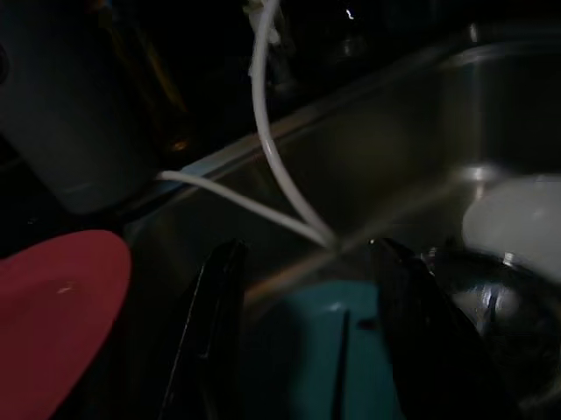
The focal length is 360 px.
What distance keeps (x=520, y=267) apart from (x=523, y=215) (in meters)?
0.126

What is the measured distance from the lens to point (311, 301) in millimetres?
433

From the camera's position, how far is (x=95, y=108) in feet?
1.037

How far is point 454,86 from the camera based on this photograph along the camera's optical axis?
0.456 m

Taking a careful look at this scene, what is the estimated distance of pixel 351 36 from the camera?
19.74 inches

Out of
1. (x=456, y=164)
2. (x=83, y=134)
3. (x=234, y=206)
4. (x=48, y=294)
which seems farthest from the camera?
(x=456, y=164)

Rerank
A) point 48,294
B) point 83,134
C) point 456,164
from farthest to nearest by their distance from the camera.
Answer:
point 456,164, point 83,134, point 48,294

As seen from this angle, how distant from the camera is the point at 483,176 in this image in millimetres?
489

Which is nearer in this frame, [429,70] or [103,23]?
[103,23]

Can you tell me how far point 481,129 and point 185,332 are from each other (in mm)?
510

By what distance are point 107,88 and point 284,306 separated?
0.307 metres

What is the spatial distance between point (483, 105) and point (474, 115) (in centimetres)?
1.6

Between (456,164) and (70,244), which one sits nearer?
(70,244)

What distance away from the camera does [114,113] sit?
33.3cm

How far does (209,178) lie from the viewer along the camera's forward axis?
0.400 metres

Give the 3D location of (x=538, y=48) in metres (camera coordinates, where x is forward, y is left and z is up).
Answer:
(0.399, -0.288, 0.179)

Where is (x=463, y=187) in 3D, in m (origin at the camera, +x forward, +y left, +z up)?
(0.494, -0.252, 0.028)

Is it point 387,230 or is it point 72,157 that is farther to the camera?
point 387,230

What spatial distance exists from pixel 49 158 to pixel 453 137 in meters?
0.475

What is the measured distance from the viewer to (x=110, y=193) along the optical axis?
0.342 metres

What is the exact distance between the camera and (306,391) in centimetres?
35.0

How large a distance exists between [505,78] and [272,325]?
41.4 cm

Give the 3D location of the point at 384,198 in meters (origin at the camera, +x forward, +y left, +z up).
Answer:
(0.491, -0.140, 0.013)
